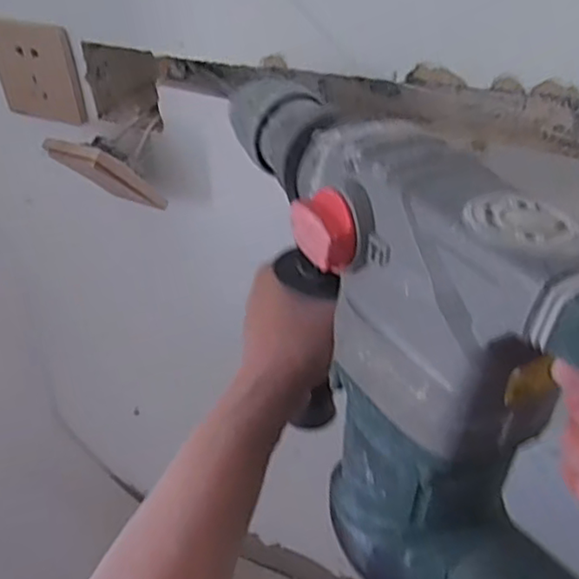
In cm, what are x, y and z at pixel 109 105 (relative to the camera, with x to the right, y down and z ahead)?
(-16.4, -16.8, 58.8)

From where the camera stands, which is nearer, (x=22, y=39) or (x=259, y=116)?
(x=259, y=116)

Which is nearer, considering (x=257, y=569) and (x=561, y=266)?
(x=561, y=266)

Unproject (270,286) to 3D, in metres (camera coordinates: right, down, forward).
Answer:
(-0.012, -0.002, 0.411)

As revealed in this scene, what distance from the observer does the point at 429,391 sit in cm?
27.9

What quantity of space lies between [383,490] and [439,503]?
0.03m

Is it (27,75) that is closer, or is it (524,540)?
(524,540)

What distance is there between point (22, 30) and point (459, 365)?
47.2 cm

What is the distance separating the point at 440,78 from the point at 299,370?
0.716 ft

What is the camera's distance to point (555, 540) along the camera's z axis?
327mm

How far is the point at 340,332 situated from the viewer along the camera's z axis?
33.2 cm

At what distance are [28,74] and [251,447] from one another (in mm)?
394

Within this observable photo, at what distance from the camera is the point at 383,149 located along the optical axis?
30.9 centimetres

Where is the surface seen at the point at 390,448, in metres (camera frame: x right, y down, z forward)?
(0.049, 0.077, 0.319)

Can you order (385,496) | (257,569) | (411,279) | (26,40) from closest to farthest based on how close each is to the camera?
(411,279) < (385,496) < (26,40) < (257,569)

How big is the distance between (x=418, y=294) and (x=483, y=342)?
0.114 feet

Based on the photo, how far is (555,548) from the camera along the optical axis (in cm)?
32.6

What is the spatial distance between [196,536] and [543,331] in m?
0.21

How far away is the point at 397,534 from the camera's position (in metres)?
0.34

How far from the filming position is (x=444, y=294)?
10.60 inches

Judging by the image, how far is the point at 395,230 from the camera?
28.6cm

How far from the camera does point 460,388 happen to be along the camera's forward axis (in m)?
0.27

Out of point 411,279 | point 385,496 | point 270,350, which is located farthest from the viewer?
point 270,350
